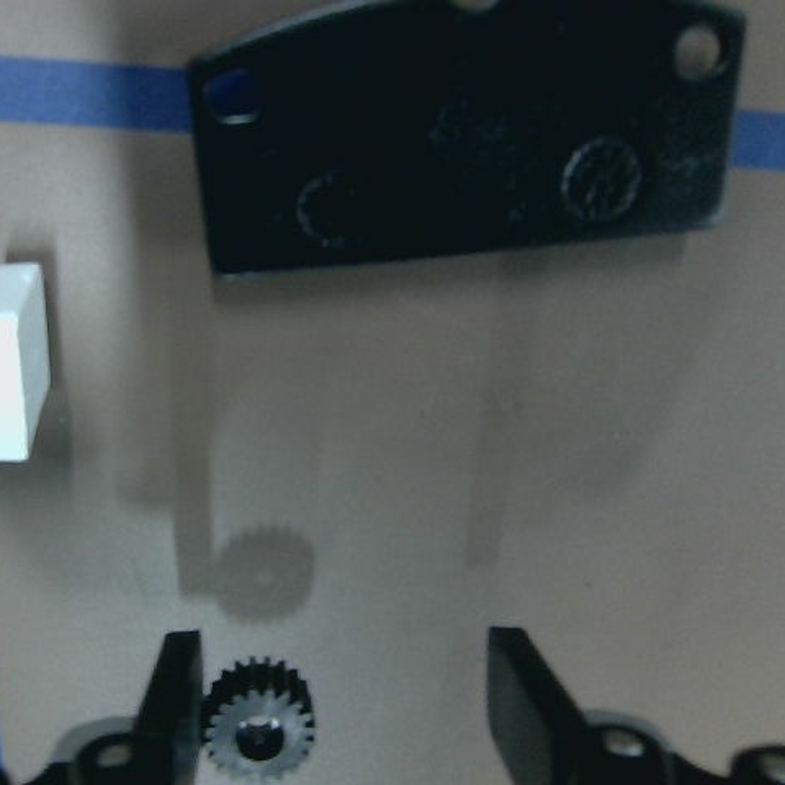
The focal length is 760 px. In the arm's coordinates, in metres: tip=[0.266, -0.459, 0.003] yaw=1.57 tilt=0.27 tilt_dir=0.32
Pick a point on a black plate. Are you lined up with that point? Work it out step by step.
Black plate: pixel (462, 139)
Where the gripper would land: (333, 627)
Gap right in the picture: about 0.018 m
Gap up in the picture: about 0.105 m
Picture right, in the arm's axes = (cos(yaw), sin(yaw)) = (cos(1.57), sin(1.57)) = (0.001, 1.000)
Picture up, in the arm's axes = (-sin(yaw), cos(yaw)) = (-1.000, 0.001)
Move = gap right * picture right + gap up * picture up = 0.018 * (0.001, 1.000) + 0.105 * (-1.000, 0.001) = (-0.105, 0.018) m
Target = tip + move = (0.266, -0.459) + (-0.105, 0.018) = (0.161, -0.441) m
Length of the move = sqrt((-0.105)^2 + 0.018^2) = 0.107 m
Lined up (within 0.02 m)? 0.107 >= 0.02, so no
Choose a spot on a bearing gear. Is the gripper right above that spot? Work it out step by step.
Bearing gear: pixel (259, 733)
Where the gripper would land: (333, 627)
Gap right in the picture: about -0.019 m
Gap up in the picture: about -0.005 m
Picture right, in the arm's axes = (cos(yaw), sin(yaw)) = (cos(1.57), sin(1.57)) = (0.001, 1.000)
Picture up, in the arm's axes = (-sin(yaw), cos(yaw)) = (-1.000, 0.001)
Move = gap right * picture right + gap up * picture up = -0.019 * (0.001, 1.000) + (-0.005) * (-1.000, 0.001) = (0.005, -0.019) m
Target = tip + move = (0.266, -0.459) + (0.005, -0.019) = (0.271, -0.478) m
Length of the move = sqrt(0.005^2 + (-0.019)^2) = 0.01965 m
Lined up (within 0.02 m)? 0.01965 < 0.02, so yes
